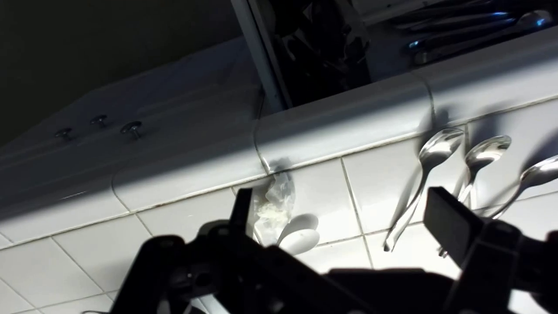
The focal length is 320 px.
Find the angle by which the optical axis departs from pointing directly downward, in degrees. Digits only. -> 32
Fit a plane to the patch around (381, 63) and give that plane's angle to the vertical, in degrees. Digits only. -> 80
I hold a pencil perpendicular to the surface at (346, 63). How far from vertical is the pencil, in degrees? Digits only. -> 11
